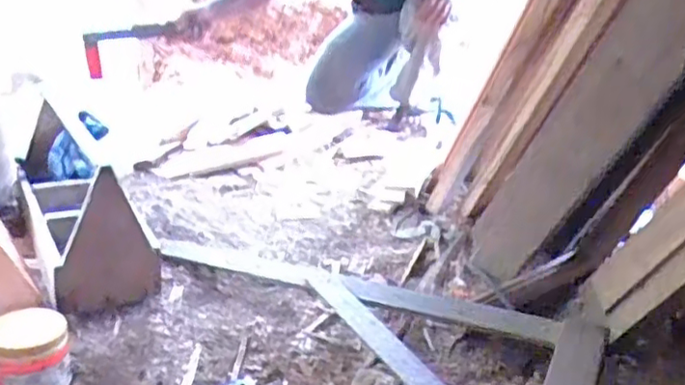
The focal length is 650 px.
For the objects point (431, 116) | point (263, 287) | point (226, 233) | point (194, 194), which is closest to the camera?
point (263, 287)

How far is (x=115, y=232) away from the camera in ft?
3.41

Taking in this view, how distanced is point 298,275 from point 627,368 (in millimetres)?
516

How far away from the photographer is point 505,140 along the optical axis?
1237 mm

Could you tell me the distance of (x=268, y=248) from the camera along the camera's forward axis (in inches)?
49.69

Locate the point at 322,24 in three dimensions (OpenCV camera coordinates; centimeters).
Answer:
(-7.3, -61.6, 237.5)

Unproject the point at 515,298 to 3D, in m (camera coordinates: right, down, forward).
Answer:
(0.275, 0.169, 1.032)

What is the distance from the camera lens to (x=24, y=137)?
53.66 inches

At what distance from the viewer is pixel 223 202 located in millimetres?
1463

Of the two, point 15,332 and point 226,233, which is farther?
point 226,233

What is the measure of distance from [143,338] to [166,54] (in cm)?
150.7

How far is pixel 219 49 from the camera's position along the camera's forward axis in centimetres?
225.7

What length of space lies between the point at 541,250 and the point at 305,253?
450mm

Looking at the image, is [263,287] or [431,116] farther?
[431,116]

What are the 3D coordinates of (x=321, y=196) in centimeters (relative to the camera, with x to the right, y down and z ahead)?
(-4.8, 0.9, 149.9)

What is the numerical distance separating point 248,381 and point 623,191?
24.91 inches

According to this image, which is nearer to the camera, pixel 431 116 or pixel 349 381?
pixel 349 381

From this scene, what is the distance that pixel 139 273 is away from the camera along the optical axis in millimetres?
1086

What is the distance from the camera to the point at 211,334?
3.384ft

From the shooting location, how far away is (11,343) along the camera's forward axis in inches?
33.41

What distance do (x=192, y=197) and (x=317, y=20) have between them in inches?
45.06

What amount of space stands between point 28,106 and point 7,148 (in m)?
0.11

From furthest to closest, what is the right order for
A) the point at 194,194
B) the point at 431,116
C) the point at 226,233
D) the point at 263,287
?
the point at 431,116 > the point at 194,194 > the point at 226,233 > the point at 263,287
